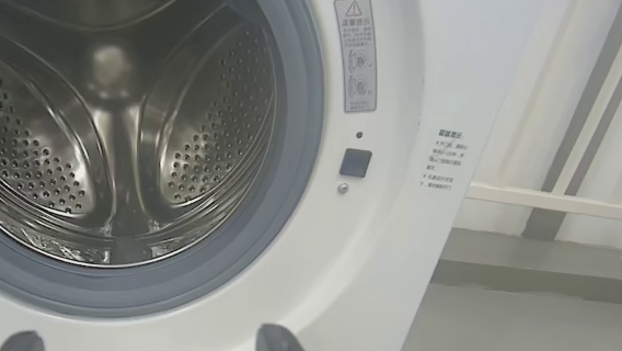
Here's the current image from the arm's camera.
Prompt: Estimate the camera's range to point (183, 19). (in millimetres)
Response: Its depth is about 720 mm.

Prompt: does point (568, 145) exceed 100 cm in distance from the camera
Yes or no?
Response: yes

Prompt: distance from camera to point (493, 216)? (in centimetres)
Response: 185.5 cm or so.

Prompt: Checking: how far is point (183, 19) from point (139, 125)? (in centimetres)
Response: It comes to 14.7 cm.

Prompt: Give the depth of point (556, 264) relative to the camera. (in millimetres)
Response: 1697 mm from the camera.

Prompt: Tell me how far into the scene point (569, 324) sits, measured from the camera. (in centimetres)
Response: 147.1 cm from the camera.

